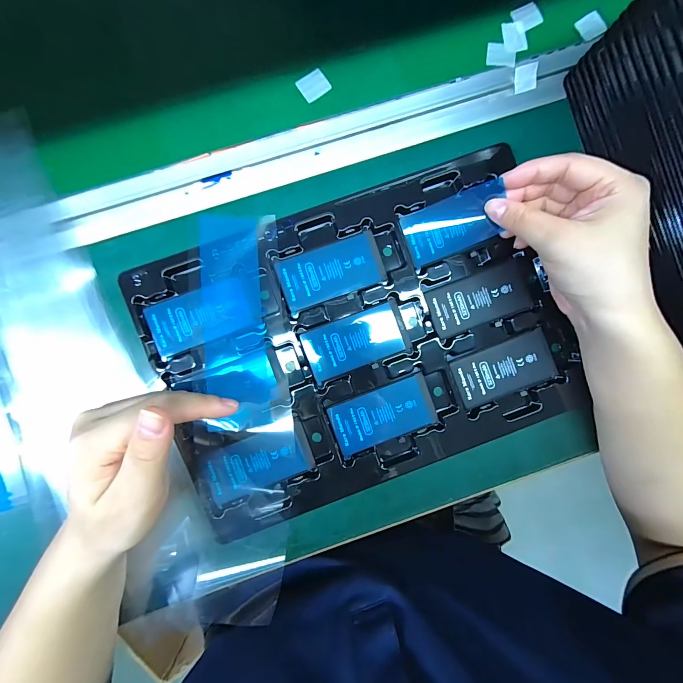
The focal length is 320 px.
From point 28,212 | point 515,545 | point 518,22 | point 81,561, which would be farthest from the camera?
point 515,545

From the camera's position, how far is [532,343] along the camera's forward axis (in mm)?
269

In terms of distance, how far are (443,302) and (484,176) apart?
0.11 metres

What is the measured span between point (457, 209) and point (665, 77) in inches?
6.18

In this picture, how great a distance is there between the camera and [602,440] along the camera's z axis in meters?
0.26

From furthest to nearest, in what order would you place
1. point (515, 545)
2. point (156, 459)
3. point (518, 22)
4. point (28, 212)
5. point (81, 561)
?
point (515, 545), point (518, 22), point (28, 212), point (81, 561), point (156, 459)

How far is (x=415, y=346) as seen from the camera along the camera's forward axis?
10.50 inches

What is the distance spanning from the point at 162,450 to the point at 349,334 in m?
0.15

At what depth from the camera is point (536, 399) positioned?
0.26 m

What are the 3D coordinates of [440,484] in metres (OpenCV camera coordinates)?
(0.083, 0.120, 0.267)

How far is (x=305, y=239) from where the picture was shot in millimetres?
261

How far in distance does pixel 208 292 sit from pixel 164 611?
0.31 metres

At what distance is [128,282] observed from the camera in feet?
0.80

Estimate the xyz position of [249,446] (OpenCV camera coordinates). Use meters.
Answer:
(-0.074, 0.085, 0.257)

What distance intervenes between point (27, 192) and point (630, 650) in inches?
19.74

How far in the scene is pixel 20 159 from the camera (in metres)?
0.25

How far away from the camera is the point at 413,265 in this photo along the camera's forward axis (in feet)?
0.86

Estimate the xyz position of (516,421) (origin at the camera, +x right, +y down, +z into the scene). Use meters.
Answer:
(0.143, 0.066, 0.261)

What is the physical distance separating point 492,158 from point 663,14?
0.12m

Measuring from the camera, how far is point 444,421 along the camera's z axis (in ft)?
0.85

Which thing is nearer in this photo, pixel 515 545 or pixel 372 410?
pixel 372 410
